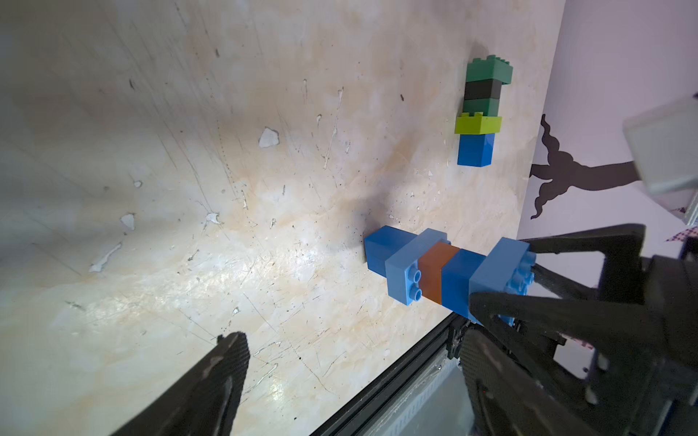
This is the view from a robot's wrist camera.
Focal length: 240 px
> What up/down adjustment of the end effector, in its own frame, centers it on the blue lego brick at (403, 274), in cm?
3.3 down
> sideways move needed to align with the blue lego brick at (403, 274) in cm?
3.8 right
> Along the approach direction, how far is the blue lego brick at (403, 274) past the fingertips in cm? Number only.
7.8
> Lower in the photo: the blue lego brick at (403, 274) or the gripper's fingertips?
the gripper's fingertips
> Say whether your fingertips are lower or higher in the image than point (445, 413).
higher
